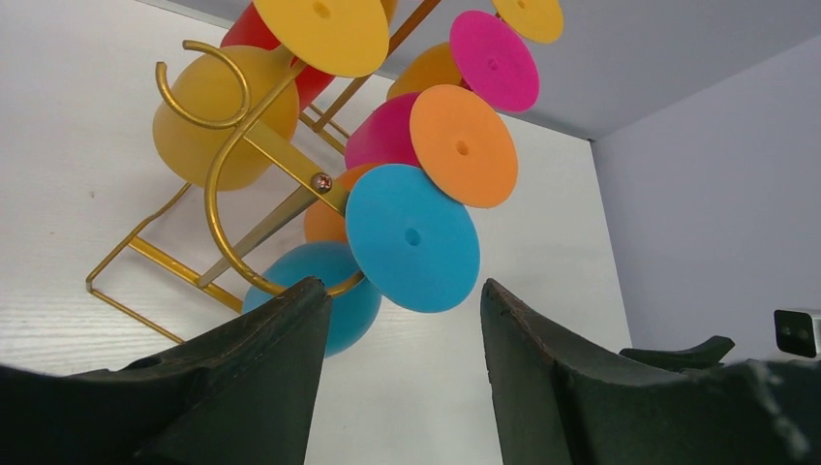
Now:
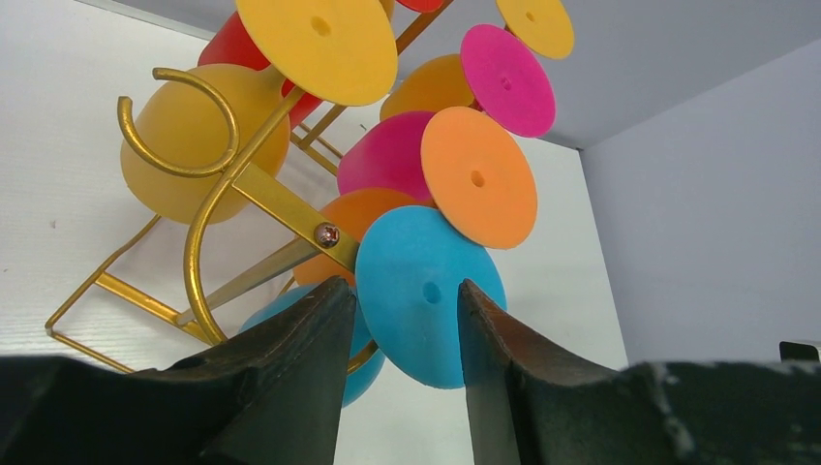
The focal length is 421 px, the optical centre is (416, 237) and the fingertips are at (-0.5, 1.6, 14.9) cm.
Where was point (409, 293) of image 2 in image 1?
[392, 235]
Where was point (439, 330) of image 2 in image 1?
[416, 266]
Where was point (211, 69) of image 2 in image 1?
[230, 49]
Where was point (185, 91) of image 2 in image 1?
[208, 67]
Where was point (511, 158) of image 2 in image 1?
[494, 131]
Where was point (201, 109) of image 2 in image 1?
[223, 84]
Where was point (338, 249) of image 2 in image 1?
[331, 195]
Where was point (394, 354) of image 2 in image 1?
[380, 281]
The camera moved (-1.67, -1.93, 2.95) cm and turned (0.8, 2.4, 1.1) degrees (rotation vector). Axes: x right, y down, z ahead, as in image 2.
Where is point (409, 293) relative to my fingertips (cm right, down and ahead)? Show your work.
Match in image 1: (392, 235)
Lens distortion: small
With the camera's turn undone = (392, 235) rotated by (-0.8, -2.4, -1.1) degrees = (374, 242)
Shift in y = 242 - 293 = -51 px
Pixels from centre = 242 - 237 = 5 px
Depth = (focal length * move down - pixels from centre * move ahead) / shift = (421 * (-1.93) - 5 * 2.95) / (-51) = (-812.53 - 14.75) / (-51) = -827.28 / (-51) = 16.2 cm
Right of the camera = (x - centre x) * depth / focal length = (409 - 416) * 16.2 / 421 = -0.3 cm
Down from the camera = (y - centre y) * depth / focal length = (293 - 237) * 16.2 / 421 = 2.2 cm
Offset = (right, down, depth) - fingertips = (-0.3, 2.2, 16.2) - (-0.5, 1.6, 14.9) = (0.2, 0.6, 1.3) cm
Would closing now pinch that exact spot? maybe
